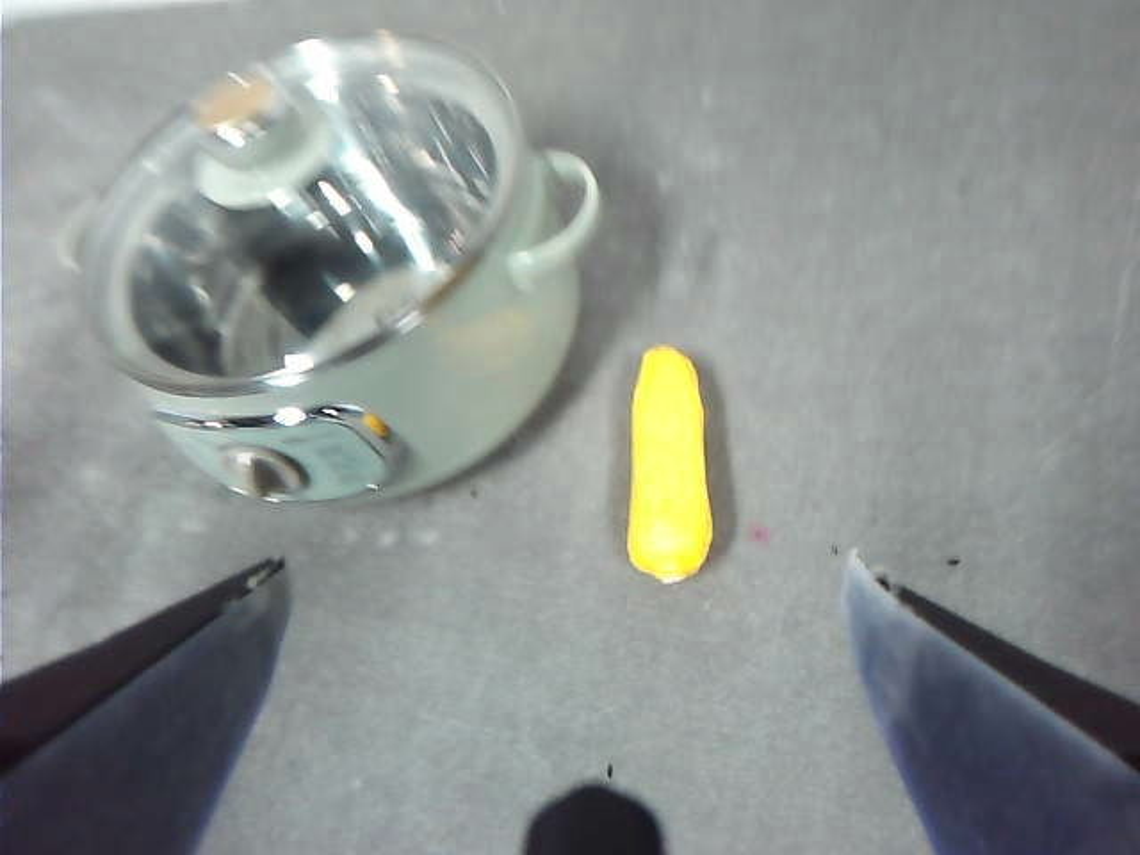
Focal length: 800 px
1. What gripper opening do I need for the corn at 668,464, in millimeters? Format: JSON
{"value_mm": 39}
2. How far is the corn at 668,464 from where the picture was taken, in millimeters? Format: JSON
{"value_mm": 397}
